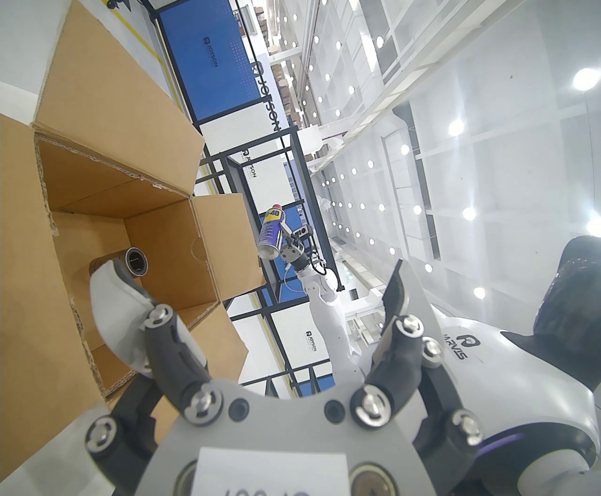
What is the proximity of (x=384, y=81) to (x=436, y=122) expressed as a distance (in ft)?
4.45

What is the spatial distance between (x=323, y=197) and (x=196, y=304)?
708.3cm

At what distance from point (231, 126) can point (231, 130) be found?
4.5 centimetres

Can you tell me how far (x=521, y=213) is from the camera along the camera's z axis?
3.32m

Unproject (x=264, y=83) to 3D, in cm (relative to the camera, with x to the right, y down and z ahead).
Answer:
(-28.1, -208.8, 272.1)

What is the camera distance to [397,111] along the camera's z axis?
470.3 centimetres

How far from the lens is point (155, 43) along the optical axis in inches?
95.29

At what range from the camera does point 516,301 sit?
3722mm

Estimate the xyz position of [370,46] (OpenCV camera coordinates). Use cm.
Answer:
(165.2, -405.6, 420.1)

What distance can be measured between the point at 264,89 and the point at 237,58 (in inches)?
18.35

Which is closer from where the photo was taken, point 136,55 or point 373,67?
point 136,55

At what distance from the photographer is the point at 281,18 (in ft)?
16.23

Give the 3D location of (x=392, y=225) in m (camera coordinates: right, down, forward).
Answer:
(2.804, -0.700, 5.951)

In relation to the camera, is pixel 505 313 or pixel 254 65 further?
pixel 505 313

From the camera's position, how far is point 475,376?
0.32m

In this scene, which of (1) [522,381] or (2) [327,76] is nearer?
(1) [522,381]

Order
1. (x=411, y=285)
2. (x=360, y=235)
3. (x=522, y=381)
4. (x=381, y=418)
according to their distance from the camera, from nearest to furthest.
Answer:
(x=381, y=418) < (x=411, y=285) < (x=522, y=381) < (x=360, y=235)

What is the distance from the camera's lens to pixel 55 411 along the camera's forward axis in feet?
0.41

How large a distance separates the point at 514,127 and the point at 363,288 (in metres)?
4.73

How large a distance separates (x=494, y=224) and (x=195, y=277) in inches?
198.74

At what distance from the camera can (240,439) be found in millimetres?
55

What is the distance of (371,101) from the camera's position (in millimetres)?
4726

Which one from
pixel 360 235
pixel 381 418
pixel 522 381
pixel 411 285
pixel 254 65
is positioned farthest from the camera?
pixel 360 235
